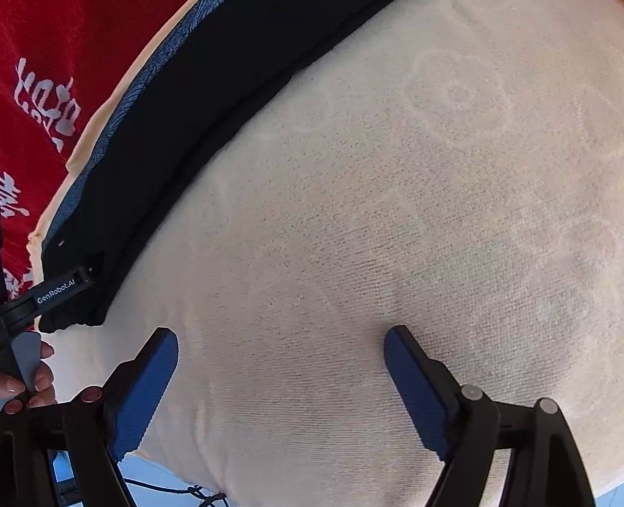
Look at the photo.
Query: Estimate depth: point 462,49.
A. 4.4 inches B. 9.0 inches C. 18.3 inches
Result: A
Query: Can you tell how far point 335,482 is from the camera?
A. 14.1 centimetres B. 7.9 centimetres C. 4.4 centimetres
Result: A
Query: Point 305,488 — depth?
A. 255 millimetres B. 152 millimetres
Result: B
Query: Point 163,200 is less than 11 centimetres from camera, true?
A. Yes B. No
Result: B
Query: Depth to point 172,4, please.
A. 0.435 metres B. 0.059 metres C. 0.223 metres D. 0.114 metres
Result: C
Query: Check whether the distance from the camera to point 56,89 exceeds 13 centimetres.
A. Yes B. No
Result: A
